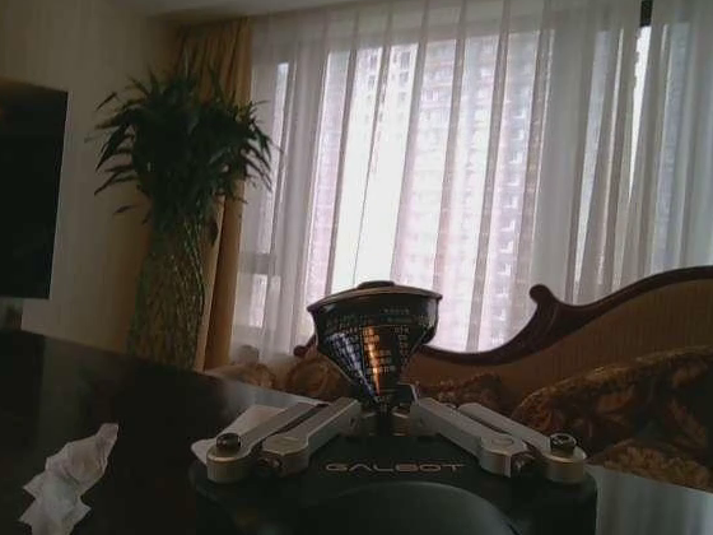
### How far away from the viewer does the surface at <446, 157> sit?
Somewhere near 241.6 cm.

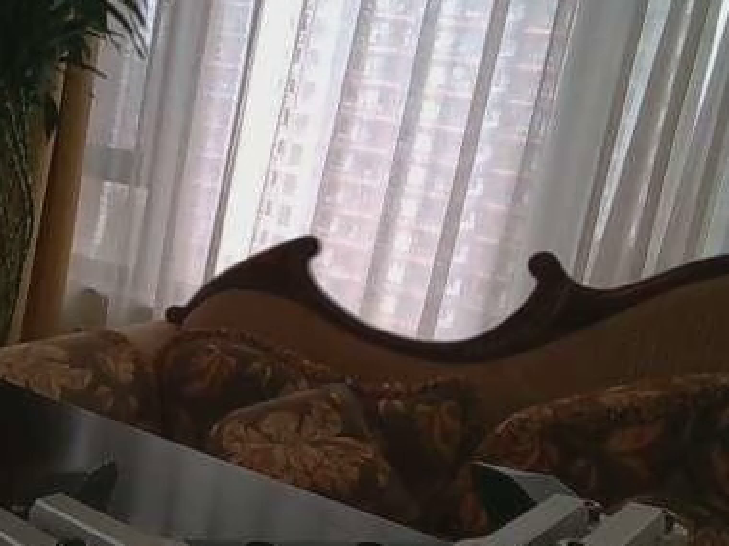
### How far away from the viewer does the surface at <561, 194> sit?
Somewhere near 228.8 cm.

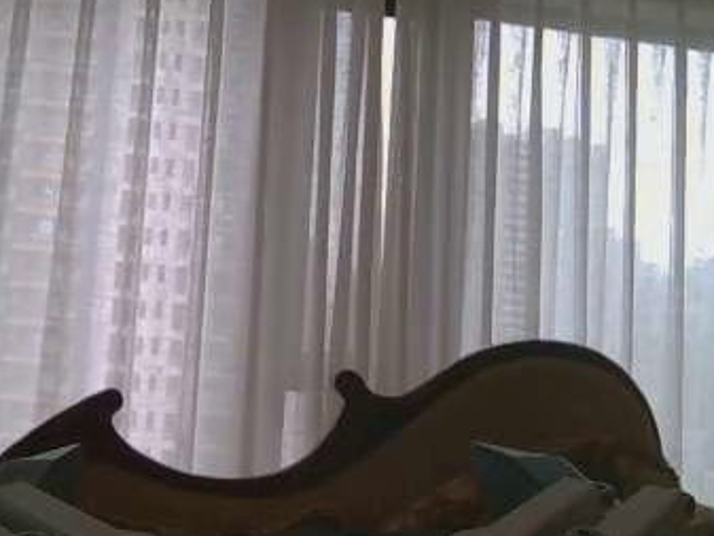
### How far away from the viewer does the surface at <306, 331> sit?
Somewhere near 258.4 cm.

